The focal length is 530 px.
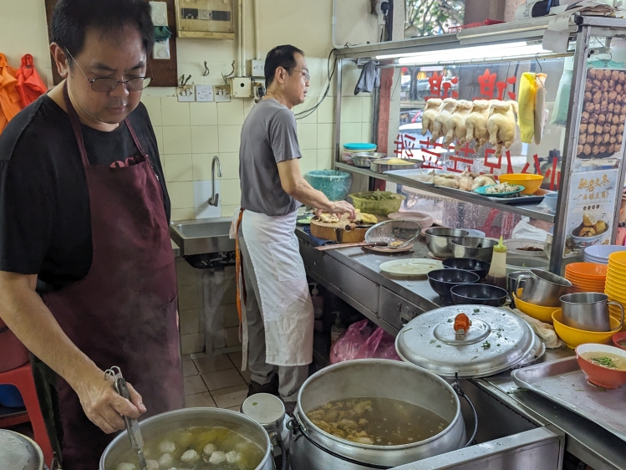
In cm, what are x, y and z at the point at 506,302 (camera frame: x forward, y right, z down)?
(225, 81, 28)

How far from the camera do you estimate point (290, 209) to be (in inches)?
125

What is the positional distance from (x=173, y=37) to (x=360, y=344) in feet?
7.85

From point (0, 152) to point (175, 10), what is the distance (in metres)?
2.56

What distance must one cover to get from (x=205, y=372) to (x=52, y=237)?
104 inches

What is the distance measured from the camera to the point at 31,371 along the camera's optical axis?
2.75m

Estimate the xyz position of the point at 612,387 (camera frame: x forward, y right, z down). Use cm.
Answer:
(154, 85, 44)

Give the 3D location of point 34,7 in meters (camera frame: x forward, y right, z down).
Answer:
(3.25, -1.72, -1.41)

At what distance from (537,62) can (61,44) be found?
236 cm

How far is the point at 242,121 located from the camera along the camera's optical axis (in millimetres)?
3953

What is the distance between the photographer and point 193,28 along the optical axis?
3583 mm

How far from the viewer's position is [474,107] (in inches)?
122

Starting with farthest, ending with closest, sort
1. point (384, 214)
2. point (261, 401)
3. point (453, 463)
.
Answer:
1. point (384, 214)
2. point (261, 401)
3. point (453, 463)

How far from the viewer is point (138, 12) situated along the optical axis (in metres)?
1.42

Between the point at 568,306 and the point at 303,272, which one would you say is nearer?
the point at 568,306

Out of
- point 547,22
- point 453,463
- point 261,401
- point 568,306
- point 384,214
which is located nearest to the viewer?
point 453,463

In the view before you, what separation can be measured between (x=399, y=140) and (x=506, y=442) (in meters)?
3.18

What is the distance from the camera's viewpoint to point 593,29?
6.95ft

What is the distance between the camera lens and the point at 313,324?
3.25 metres

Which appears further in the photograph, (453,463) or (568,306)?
(568,306)

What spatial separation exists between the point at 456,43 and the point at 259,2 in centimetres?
165

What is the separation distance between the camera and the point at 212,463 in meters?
1.08

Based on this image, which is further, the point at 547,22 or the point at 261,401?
the point at 547,22
